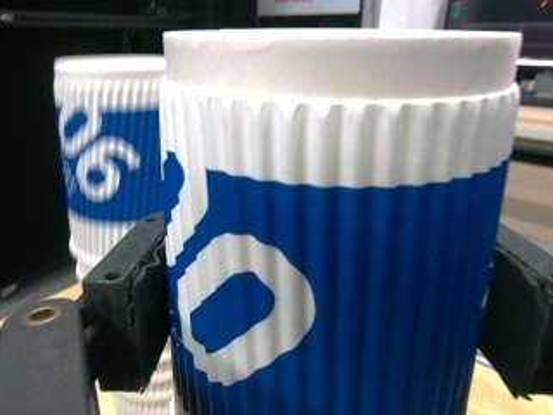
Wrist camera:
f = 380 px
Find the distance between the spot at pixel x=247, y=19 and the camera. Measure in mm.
Around 1395 mm.
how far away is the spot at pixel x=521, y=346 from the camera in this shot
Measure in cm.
I'd say 7.0 cm.
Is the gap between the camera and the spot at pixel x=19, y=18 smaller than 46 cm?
no
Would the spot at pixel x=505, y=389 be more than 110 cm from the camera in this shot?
no
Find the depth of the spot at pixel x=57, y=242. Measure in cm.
142.0 cm.
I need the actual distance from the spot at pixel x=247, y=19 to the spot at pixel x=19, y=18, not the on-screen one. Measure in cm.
Around 72.2 cm, point to point.
